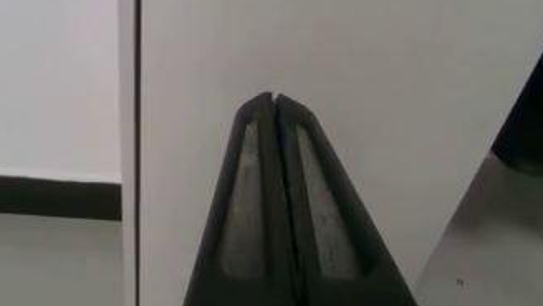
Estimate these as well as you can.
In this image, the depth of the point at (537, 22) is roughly 30 cm.
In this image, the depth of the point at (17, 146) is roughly 63 cm.
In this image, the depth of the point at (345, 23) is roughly 28 cm.
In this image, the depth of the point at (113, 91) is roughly 59 cm.
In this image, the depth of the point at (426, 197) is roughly 39 cm.
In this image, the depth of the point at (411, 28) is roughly 29 cm.
